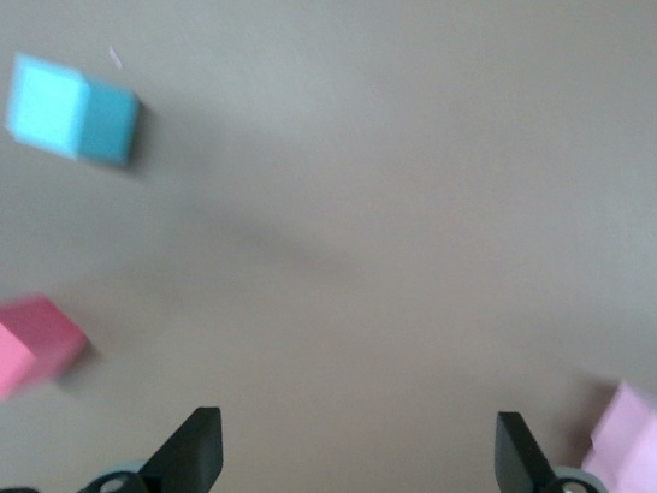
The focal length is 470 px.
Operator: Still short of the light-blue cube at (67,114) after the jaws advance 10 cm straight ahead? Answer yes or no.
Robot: yes
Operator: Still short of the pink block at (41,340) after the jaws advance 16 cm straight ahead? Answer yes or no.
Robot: yes
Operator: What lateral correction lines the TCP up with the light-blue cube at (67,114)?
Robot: 24.4 cm left
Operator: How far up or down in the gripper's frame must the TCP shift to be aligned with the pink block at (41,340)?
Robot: 3.4 cm down
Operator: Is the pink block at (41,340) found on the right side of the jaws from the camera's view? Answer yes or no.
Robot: no
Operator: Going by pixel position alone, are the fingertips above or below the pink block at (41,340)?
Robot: below
